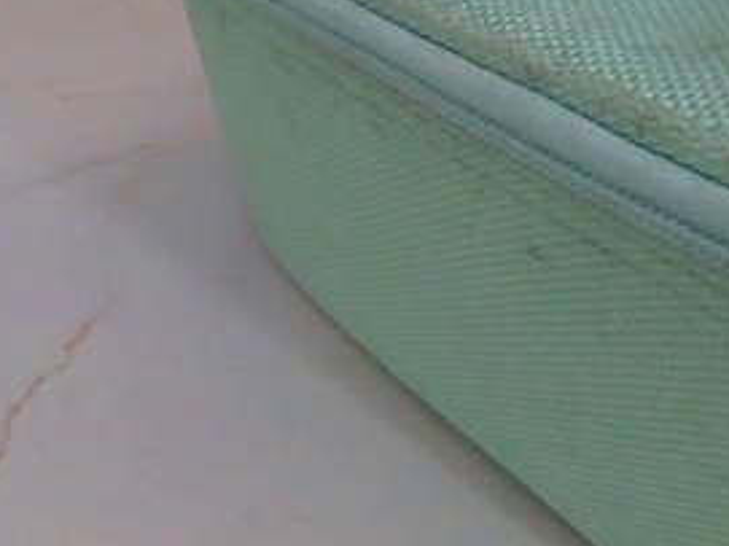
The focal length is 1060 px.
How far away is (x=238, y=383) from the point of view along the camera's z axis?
8.66 inches

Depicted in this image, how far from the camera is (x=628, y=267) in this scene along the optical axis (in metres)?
0.125

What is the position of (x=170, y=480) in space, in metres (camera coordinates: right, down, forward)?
(-0.038, 0.041, 0.203)

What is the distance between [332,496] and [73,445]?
58 millimetres

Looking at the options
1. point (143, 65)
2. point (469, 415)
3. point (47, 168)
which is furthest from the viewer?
point (143, 65)

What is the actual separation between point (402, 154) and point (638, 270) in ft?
0.144

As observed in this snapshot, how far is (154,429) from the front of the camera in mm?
214

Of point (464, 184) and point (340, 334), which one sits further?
point (340, 334)

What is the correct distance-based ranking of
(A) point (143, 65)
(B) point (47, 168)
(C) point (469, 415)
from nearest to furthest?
1. (C) point (469, 415)
2. (B) point (47, 168)
3. (A) point (143, 65)

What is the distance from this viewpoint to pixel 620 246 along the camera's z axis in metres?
0.125

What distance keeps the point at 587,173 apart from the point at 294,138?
0.073 meters

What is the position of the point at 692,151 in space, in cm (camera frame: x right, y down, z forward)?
(3.4, -1.2, 11.4)

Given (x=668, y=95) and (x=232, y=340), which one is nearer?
(x=668, y=95)

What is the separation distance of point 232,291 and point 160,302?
0.057ft

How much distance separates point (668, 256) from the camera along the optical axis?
11.9 centimetres

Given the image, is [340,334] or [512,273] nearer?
[512,273]

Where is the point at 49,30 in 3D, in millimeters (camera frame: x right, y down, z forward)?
(-105, -80, 357)

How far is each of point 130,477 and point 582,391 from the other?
0.100m

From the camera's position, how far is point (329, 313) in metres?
0.217

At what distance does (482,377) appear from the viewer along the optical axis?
0.167m

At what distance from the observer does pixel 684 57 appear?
4.84 inches

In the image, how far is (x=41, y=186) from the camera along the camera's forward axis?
0.287m

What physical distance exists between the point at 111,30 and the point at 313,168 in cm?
18.8
